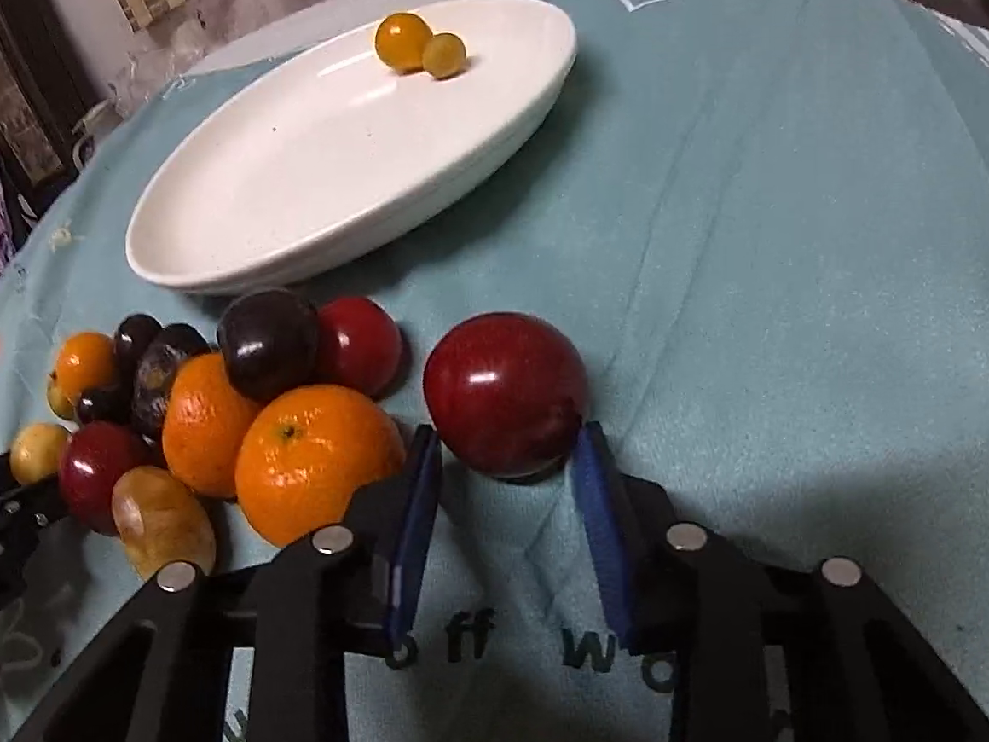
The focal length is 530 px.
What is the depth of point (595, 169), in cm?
18.9
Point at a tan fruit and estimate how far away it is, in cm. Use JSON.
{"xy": [163, 522], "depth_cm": 11.3}
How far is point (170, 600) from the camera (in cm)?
5.7
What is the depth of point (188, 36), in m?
1.059
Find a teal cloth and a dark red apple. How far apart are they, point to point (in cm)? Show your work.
Teal cloth: at (864, 294), depth ≈ 11.4 cm
Dark red apple: at (504, 383), depth ≈ 11.0 cm
Offset across the image ≈ 9.5 cm
Depth offset = 11.4 - 11.0 = 0.4 cm
Total distance = sqrt(offset across the image^2 + depth offset^2) = sqrt(9.5^2 + 0.4^2) = 9.5 cm
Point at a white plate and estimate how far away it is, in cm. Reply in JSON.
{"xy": [333, 152], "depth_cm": 26.2}
